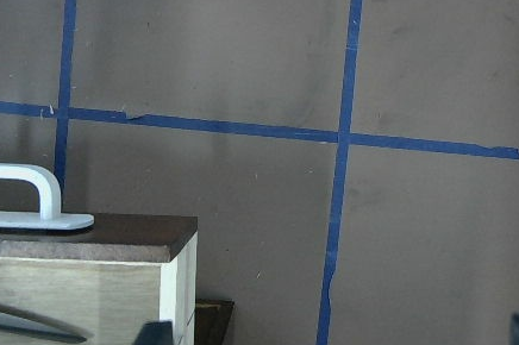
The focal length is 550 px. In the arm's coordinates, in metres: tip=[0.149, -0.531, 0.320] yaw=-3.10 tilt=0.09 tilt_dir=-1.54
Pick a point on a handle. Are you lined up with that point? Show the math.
Handle: at (50, 204)
Spot straight below the gripper: (315, 189)
Gap right in the picture ≈ -0.177 m
Gap up in the picture ≈ 0.010 m, ignoring height (the point only appears below the landing spot because of the viewpoint)
Picture right, in the arm's axes = (cos(yaw), sin(yaw)) = (cos(-3.10), sin(-3.10)) = (-0.999, -0.042)
Picture up, in the arm's axes = (-sin(yaw), cos(yaw)) = (0.042, -0.999)
Move = gap right × picture right + gap up × picture up = -0.177 × (-0.999, -0.042) + 0.010 × (0.042, -0.999) = (0.177, -0.003) m
New position = tip + move = (0.149, -0.531) + (0.177, -0.003) = (0.326, -0.534) m
Length of the move = √(0.177² + (-0.003)²) = 0.177 m
Lined up (within 0.02 m)? 0.177 ≥ 0.02, so no
